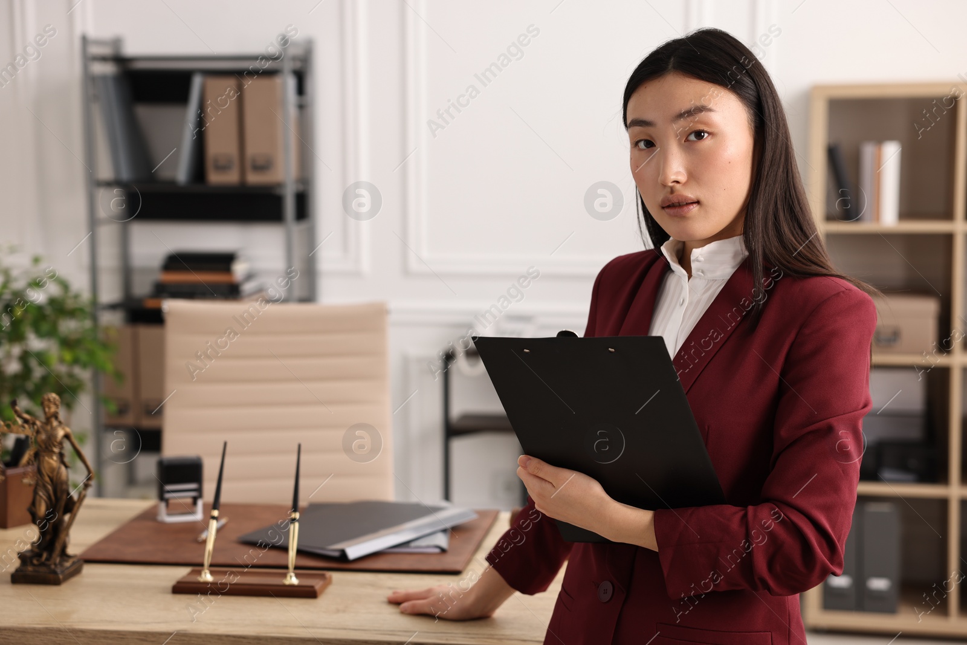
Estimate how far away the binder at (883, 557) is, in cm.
289.3
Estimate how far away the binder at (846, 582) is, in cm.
292.0
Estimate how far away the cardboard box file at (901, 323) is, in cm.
283.8
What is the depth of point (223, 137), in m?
3.137
